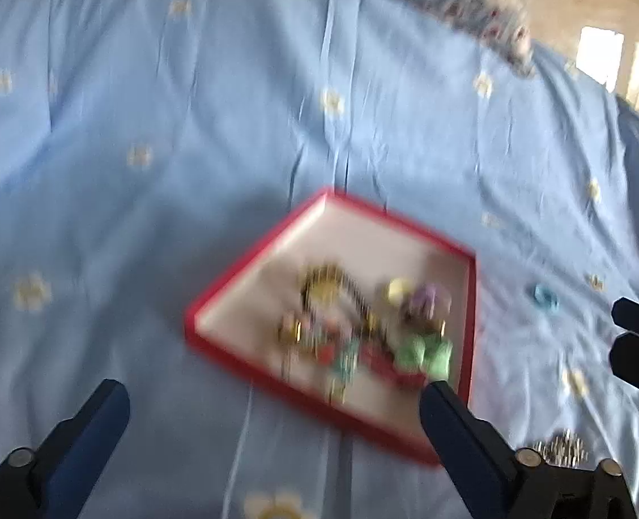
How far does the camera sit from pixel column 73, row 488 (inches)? 2.1 inches.
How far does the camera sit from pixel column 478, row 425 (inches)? 3.2 inches.
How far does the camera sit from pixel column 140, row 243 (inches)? 14.0 inches.
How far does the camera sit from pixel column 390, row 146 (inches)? 22.7 inches.
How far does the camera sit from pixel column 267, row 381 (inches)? 8.7 inches.
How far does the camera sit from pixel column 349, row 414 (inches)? 8.1 inches.
